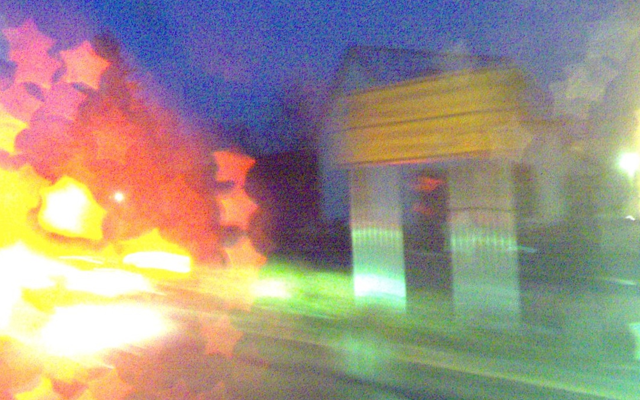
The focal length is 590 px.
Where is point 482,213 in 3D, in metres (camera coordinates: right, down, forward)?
(1.68, 0.14, 6.34)

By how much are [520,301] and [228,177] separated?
31955mm

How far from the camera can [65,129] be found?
62.5 meters

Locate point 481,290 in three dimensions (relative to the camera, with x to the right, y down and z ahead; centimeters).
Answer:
(166, 92, 632)

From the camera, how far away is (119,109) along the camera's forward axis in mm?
63691

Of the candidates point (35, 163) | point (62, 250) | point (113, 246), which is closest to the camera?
point (62, 250)

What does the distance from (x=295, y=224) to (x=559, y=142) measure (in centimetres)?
2496

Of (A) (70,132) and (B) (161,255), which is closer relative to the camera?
(B) (161,255)

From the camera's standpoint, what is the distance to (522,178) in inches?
241

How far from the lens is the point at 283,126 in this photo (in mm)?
49344

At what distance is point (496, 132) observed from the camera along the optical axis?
20.4 ft

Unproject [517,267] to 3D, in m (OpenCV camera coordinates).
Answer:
(1.97, 0.65, 6.11)

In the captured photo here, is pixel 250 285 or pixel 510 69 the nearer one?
pixel 510 69

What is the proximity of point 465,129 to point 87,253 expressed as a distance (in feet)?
13.1

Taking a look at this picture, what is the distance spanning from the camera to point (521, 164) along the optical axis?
20.0ft

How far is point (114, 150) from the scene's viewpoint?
63.8 m

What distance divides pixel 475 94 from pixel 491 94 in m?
0.17

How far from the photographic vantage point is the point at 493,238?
6.26m

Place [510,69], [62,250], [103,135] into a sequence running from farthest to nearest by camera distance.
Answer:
[103,135]
[510,69]
[62,250]

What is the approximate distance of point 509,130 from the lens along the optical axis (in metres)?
6.18

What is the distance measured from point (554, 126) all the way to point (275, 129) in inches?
1689

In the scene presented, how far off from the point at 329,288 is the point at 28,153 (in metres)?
78.7

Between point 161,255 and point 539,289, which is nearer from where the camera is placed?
point 161,255
